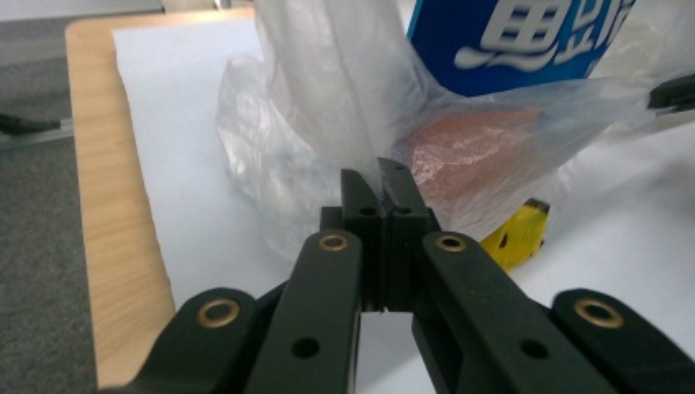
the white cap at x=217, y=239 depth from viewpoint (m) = Not found.
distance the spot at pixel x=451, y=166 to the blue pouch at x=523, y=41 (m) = 0.057
